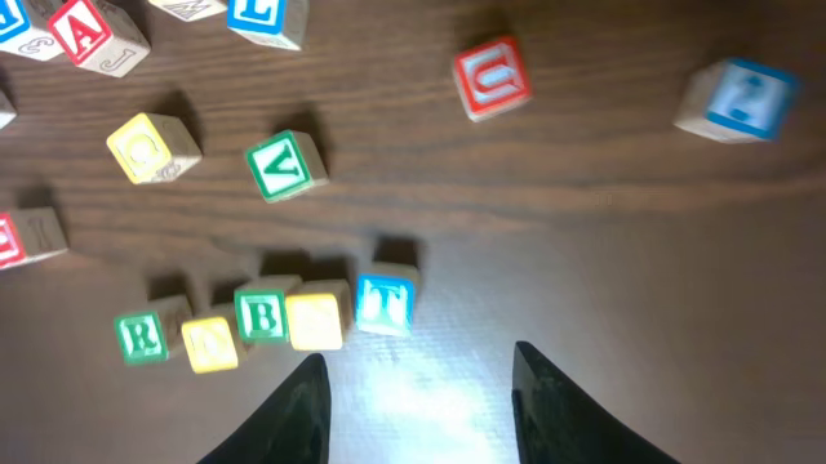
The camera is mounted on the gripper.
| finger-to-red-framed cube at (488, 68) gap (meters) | 0.161 |
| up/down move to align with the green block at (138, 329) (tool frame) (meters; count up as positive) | -0.086 |
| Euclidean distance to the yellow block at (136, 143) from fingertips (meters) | 0.219 |
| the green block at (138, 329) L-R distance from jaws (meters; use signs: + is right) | -0.163 |
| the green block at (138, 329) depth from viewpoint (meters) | 0.249 |
